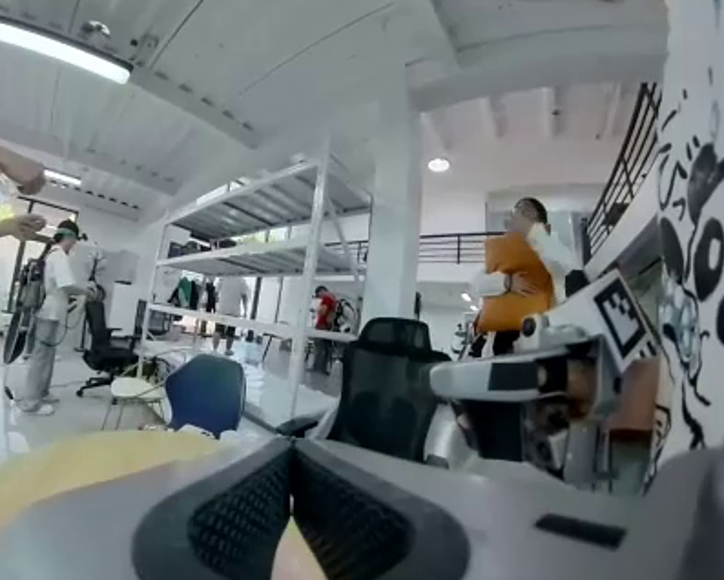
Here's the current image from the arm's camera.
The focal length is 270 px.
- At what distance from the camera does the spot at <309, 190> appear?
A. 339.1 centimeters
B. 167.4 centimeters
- B. 167.4 centimeters
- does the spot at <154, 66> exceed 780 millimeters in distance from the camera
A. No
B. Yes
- B. Yes
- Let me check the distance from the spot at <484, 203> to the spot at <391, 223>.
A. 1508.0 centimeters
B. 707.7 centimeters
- B. 707.7 centimeters
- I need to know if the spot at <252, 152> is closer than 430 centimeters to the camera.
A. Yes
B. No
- A. Yes
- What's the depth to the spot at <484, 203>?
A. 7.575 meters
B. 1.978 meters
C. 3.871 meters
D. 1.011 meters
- A. 7.575 meters
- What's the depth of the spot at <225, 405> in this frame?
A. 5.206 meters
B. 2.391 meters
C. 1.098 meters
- C. 1.098 meters
